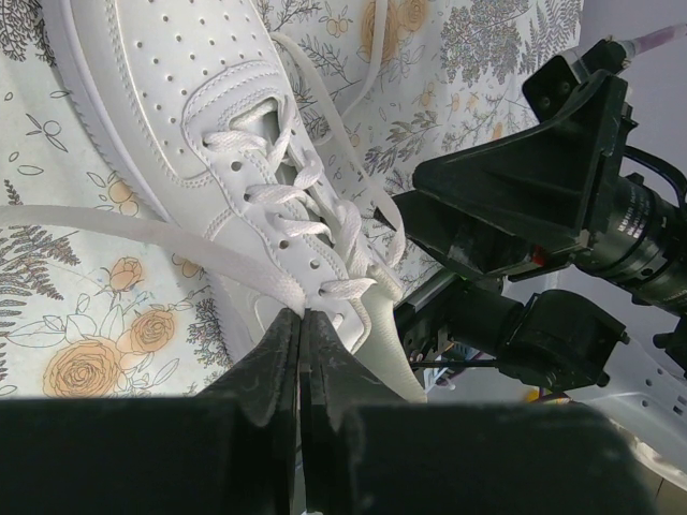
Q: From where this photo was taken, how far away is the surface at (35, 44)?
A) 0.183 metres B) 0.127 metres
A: A) 0.183 metres
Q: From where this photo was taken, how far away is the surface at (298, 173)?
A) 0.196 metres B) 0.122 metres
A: A) 0.196 metres
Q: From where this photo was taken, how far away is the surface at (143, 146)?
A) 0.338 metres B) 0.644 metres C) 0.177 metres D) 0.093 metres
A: C) 0.177 metres
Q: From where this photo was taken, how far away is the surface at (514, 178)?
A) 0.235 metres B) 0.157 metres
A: A) 0.235 metres
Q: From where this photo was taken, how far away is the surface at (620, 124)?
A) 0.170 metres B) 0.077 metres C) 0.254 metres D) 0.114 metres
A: C) 0.254 metres
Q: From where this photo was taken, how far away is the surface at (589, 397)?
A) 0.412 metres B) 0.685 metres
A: A) 0.412 metres
